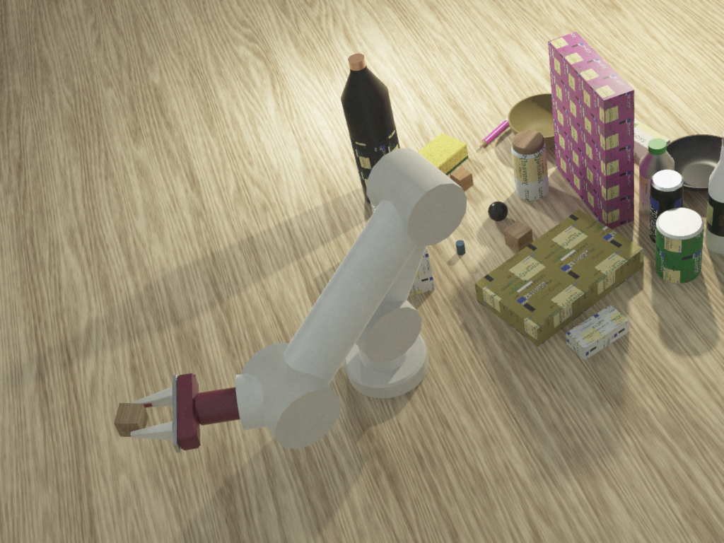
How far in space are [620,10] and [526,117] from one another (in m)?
0.450

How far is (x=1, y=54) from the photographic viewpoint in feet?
8.781

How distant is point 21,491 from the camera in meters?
1.627

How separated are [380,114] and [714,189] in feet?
1.920

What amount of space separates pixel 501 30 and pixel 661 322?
0.949m

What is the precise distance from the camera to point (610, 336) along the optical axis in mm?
1601

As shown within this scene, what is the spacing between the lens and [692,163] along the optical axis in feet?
6.132

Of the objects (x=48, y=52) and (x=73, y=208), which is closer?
(x=73, y=208)

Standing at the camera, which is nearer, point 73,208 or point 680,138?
point 680,138

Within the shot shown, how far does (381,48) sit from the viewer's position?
235.2 cm

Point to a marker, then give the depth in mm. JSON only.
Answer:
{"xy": [494, 133], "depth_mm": 2027}

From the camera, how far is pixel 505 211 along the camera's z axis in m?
1.841

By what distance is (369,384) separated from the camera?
1604 mm

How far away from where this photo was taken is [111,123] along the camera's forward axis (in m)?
2.342

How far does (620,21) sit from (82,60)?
4.369ft

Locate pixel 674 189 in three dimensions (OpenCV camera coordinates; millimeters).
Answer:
(511, -133, 1647)

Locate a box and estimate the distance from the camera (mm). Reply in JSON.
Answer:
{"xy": [593, 129], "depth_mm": 1681}

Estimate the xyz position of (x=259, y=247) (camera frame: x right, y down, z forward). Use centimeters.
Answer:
(-19.6, -4.7, 193.8)

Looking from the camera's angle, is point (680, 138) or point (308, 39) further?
point (308, 39)
